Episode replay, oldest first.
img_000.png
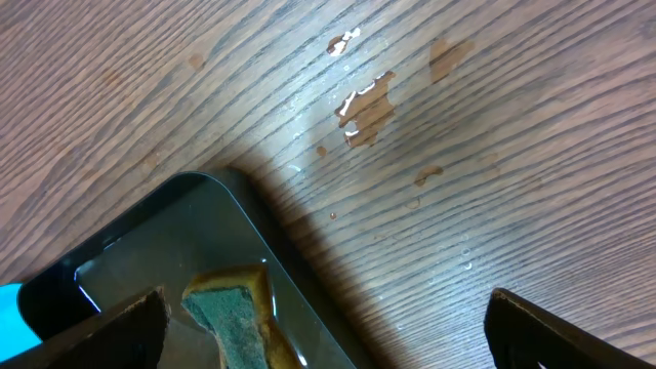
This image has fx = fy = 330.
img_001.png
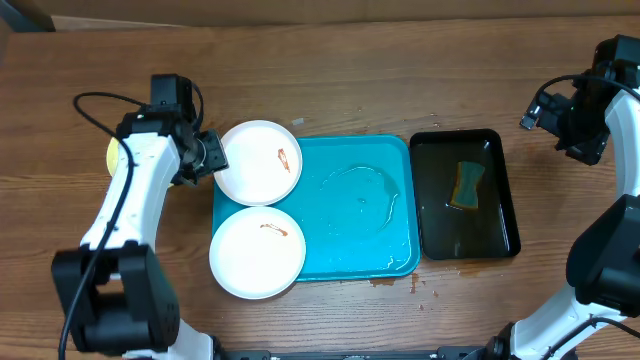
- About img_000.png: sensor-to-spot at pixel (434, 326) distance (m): 0.228
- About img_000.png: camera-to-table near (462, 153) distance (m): 0.194
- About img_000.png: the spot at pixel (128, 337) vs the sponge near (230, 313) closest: spot at pixel (128, 337)
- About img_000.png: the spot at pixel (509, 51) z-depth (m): 0.177
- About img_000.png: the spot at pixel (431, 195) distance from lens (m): 0.204
